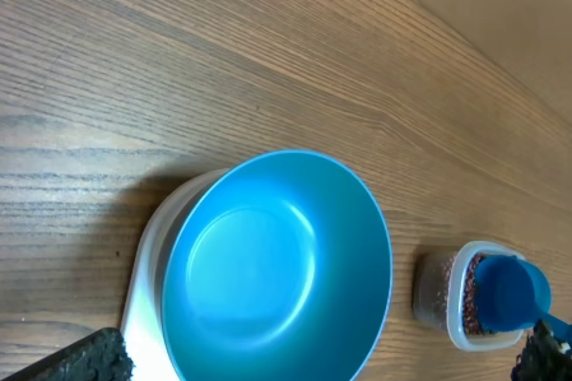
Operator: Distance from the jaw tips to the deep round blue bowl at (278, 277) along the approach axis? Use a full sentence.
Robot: The approach depth from the fingertips to the deep round blue bowl is about 0.19 meters.
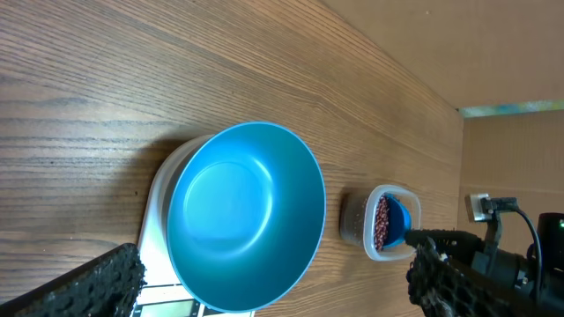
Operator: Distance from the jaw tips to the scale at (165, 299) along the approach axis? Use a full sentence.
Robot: The approach depth from the fingertips to the scale is about 0.12 meters.
